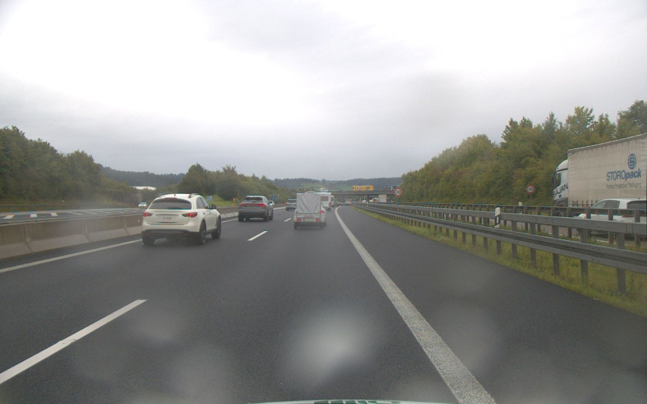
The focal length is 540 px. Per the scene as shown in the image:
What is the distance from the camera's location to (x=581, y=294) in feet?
29.6

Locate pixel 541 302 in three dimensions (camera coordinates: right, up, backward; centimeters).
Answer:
(324, -151, -831)

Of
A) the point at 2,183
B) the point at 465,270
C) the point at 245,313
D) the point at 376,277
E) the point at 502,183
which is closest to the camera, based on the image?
the point at 245,313

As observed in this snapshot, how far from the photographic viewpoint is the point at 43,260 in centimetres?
1336

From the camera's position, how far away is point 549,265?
12.9 metres

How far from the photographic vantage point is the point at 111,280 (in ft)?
33.0

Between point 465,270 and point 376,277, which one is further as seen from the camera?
point 465,270

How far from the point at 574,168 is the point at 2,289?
28.8m

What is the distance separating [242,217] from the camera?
36.8m

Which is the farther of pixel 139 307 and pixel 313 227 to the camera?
pixel 313 227

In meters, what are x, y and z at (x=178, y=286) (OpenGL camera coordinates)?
(-2.62, -1.45, -9.46)

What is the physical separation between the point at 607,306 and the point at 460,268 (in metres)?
4.50

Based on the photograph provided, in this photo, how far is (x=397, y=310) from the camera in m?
7.55

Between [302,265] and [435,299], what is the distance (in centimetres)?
491

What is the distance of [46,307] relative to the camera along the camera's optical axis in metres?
7.64

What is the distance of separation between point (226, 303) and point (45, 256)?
8244 millimetres

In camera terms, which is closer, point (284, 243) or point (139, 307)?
point (139, 307)

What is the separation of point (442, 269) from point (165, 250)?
27.1ft

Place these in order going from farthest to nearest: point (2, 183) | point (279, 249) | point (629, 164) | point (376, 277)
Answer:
point (2, 183)
point (629, 164)
point (279, 249)
point (376, 277)

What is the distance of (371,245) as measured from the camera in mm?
18671

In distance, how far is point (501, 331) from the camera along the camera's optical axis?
641 cm

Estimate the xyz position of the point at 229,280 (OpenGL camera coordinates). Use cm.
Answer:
(-186, -147, -1024)

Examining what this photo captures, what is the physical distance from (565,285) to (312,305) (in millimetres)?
5170
